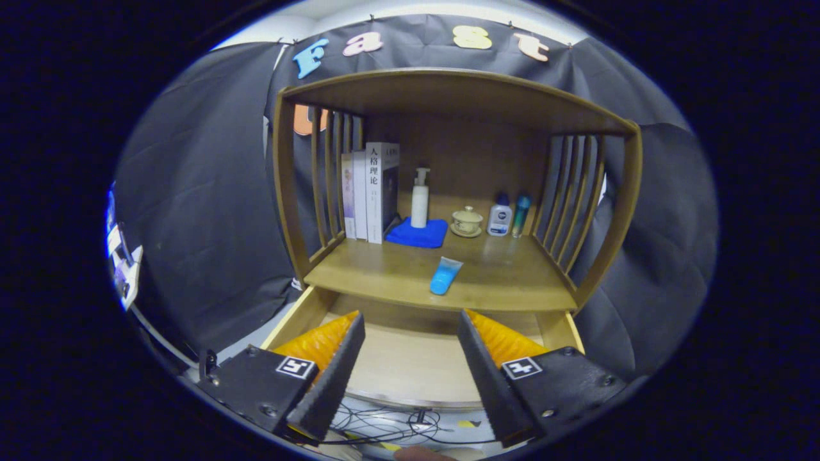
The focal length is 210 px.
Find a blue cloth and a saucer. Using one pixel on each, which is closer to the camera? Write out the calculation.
Blue cloth: at (425, 237), depth ≈ 48.9 cm
Saucer: at (453, 229), depth ≈ 55.1 cm
Comparison: 48.9 < 55.1
Closer: blue cloth
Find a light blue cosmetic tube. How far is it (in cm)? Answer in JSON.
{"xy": [448, 266], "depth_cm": 37.1}
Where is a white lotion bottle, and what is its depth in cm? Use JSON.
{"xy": [419, 189], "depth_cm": 52.7}
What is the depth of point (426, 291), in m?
0.333
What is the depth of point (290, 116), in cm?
21.8
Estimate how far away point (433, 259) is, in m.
0.429
